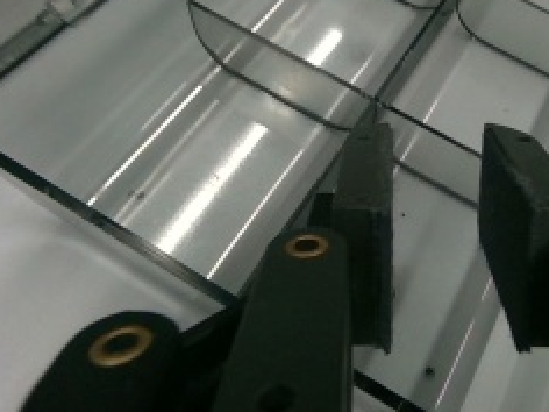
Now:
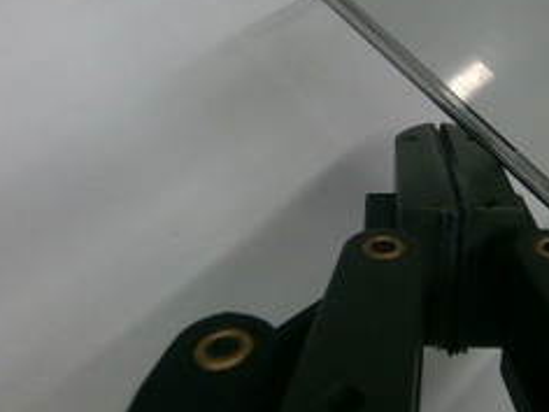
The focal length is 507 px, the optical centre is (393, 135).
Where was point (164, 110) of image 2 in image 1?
out of view
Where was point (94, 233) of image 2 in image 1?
out of view
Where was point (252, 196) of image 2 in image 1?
out of view
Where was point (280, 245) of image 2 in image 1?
out of view
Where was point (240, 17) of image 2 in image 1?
out of view
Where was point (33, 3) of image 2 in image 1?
out of view
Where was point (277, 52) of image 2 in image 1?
out of view
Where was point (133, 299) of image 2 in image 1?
out of view
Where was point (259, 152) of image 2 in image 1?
out of view
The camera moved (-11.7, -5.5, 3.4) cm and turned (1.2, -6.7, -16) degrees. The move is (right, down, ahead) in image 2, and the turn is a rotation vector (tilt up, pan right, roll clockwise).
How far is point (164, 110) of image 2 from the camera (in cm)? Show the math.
In image 1: out of view, so can't triangulate
Estimated depth ~ 12.1 cm
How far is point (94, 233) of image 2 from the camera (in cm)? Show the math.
In image 1: out of view, so can't triangulate
Estimated depth ~ 10.5 cm
